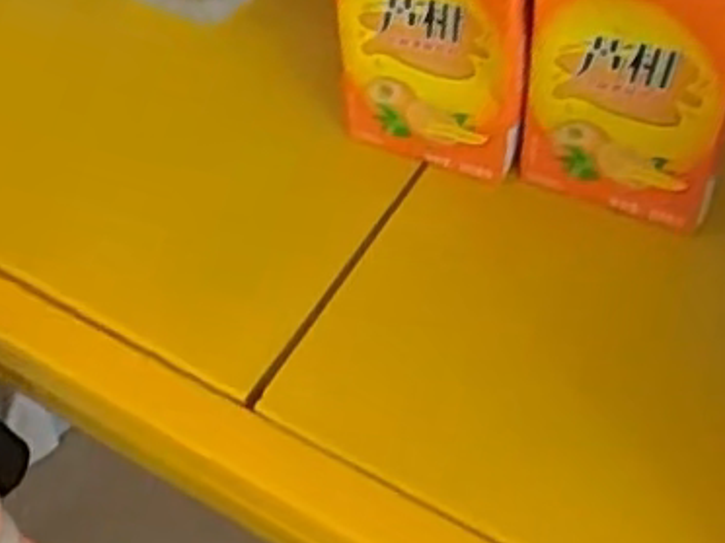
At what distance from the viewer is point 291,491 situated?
34.8cm

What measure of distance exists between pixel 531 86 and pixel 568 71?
18 mm

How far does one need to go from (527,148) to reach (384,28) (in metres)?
0.067

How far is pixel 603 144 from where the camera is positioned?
0.368m

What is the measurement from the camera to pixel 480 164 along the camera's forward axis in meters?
0.396

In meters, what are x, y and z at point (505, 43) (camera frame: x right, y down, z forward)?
(0.046, -0.073, 0.352)

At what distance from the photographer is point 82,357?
379mm

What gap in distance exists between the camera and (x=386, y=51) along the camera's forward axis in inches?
14.94

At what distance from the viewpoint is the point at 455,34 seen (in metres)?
0.357

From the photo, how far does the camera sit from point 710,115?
0.339 metres

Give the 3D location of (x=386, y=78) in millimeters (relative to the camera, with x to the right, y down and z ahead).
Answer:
(9, -69, 389)

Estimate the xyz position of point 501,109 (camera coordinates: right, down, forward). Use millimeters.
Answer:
(48, -55, 376)

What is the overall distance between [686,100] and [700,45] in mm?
23

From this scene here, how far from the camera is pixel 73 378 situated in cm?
37.4

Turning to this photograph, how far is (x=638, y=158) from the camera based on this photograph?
1.199 ft

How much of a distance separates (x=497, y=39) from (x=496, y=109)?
31 millimetres

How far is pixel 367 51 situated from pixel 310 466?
0.472ft

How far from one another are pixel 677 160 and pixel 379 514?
0.485ft
